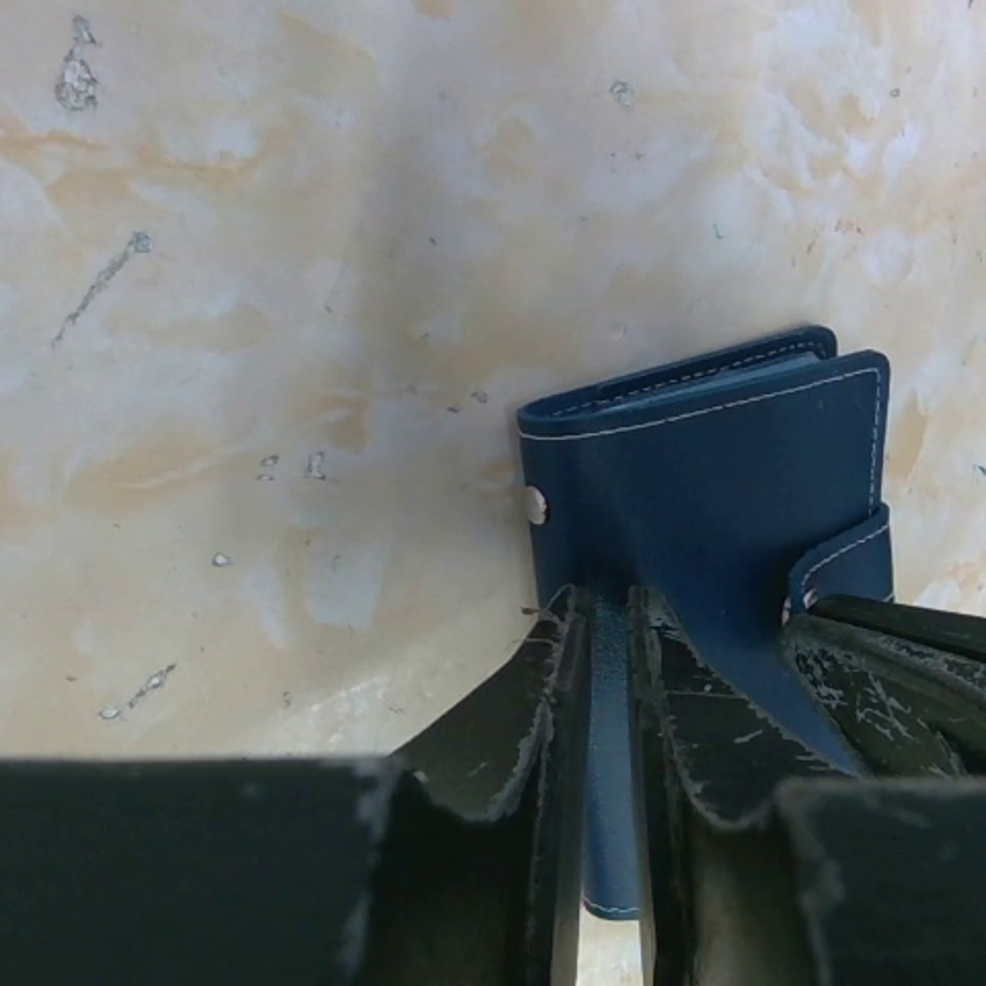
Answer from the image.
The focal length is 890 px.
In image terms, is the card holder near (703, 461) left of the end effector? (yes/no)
No
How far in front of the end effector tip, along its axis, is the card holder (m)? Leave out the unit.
0.021
